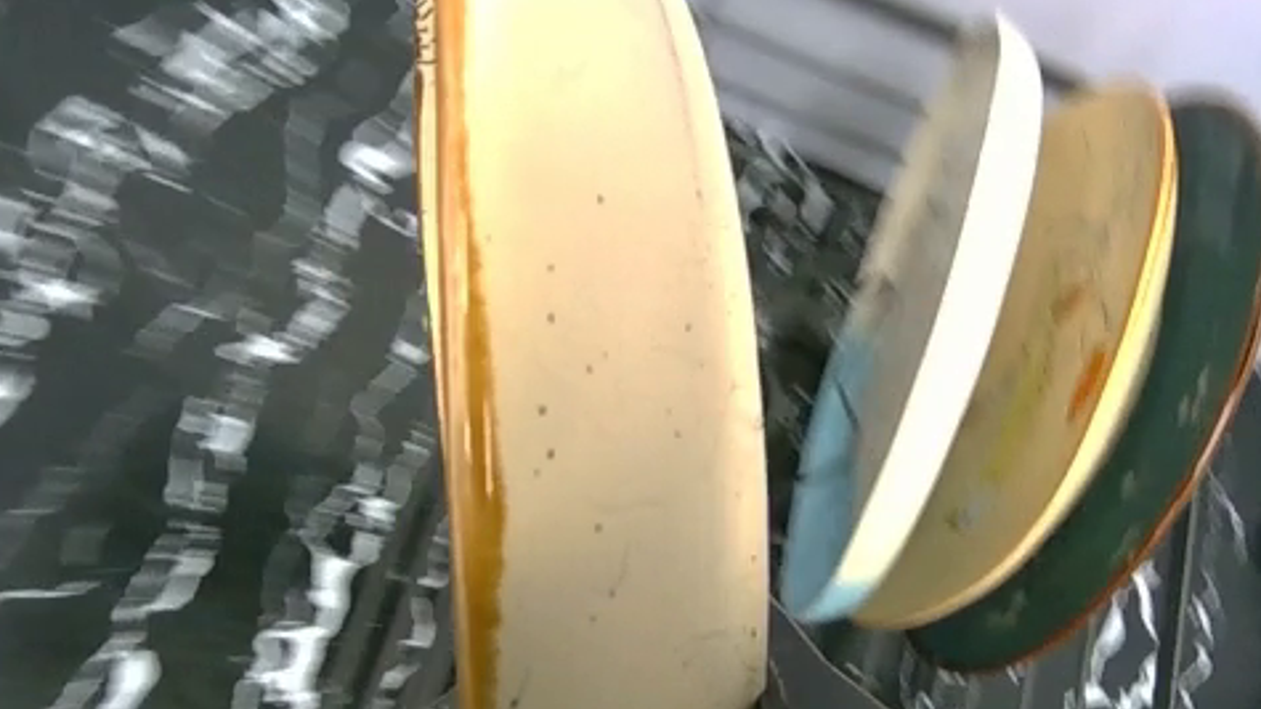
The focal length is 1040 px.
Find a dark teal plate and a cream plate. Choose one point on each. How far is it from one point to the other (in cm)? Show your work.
Dark teal plate: pixel (1219, 288), depth ≈ 28.3 cm
Cream plate: pixel (911, 346), depth ≈ 28.0 cm
Difference across the image ≈ 8.7 cm
Depth difference = 28.3 - 28.0 = 0.3 cm
Straight-line distance = √(difference across the image² + depth difference²) = √(8.7² + 0.3²) = 8.7 cm
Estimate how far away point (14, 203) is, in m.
0.419
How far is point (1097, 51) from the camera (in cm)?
40.1
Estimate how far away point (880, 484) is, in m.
0.276
